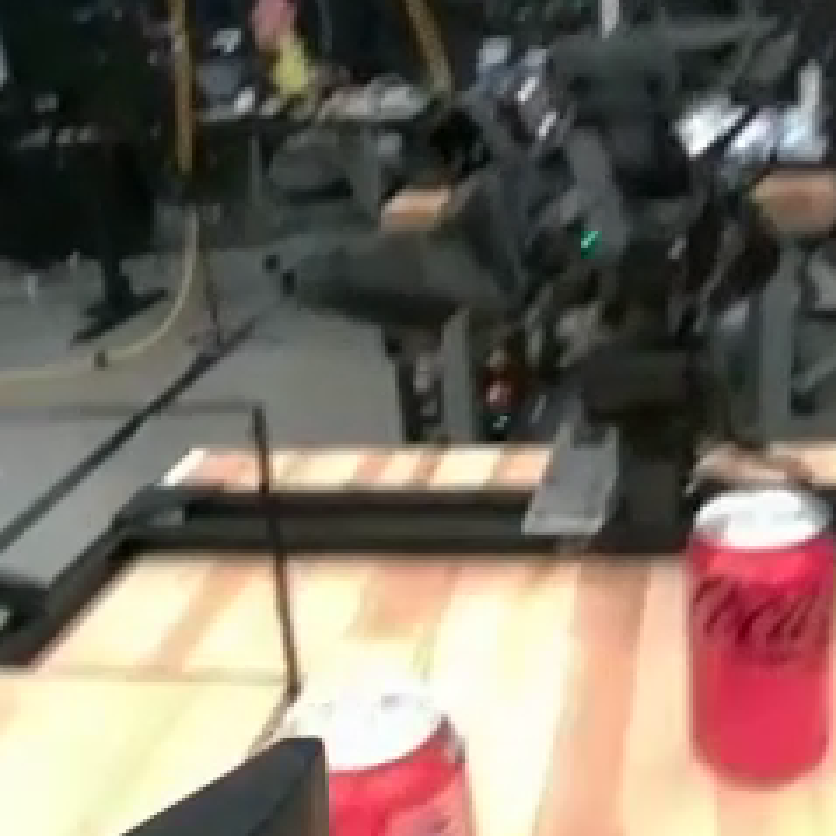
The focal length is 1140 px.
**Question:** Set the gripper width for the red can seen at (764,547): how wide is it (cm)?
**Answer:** 6 centimetres

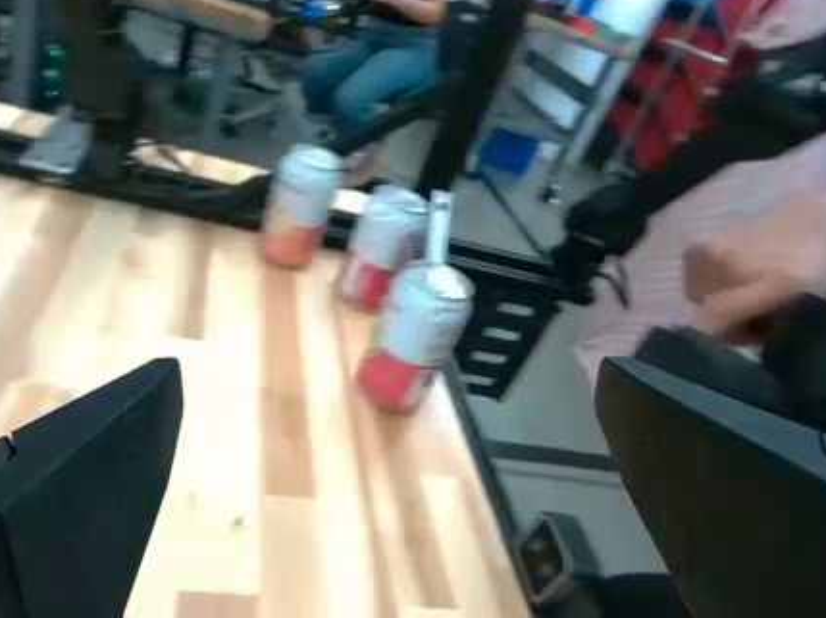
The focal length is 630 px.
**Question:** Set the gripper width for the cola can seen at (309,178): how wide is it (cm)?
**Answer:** 6 centimetres

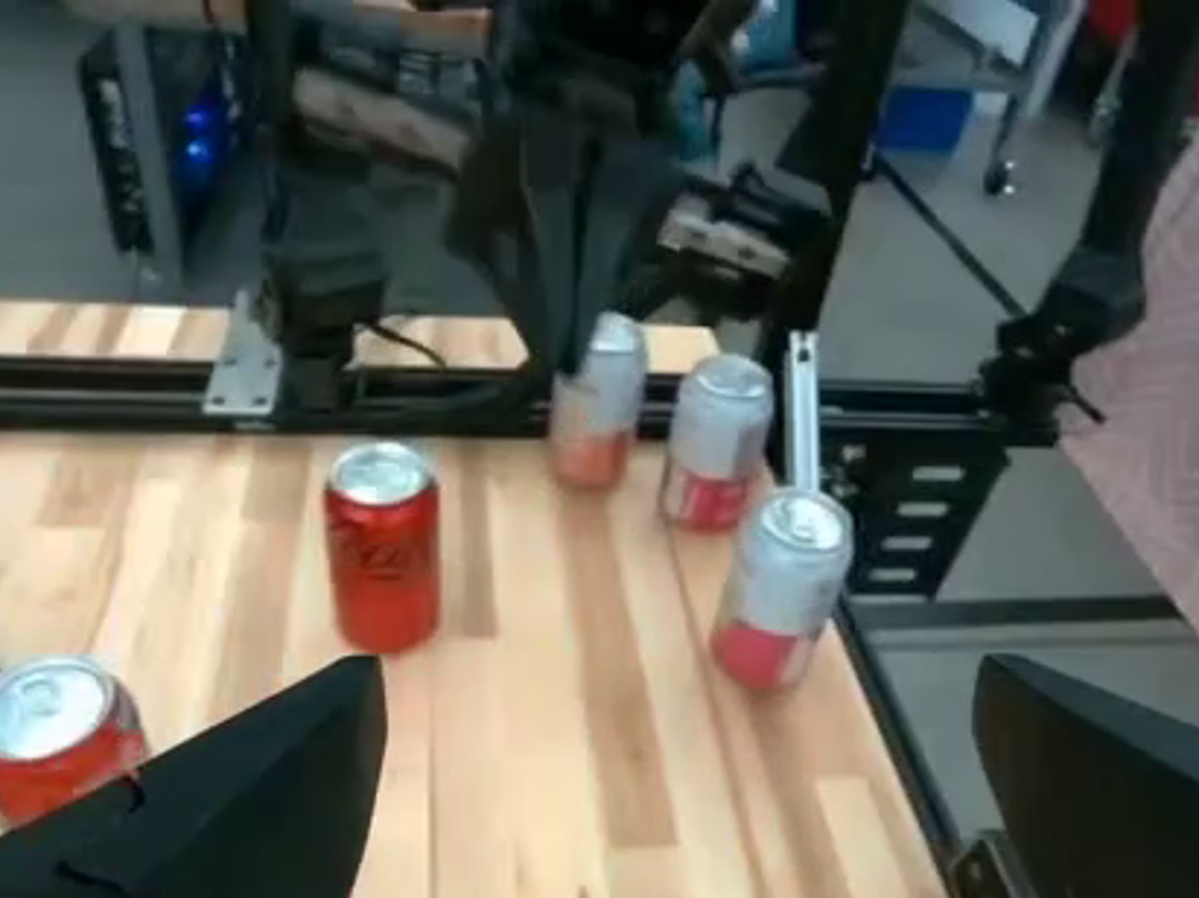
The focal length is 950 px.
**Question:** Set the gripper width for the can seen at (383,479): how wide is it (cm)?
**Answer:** 6 centimetres

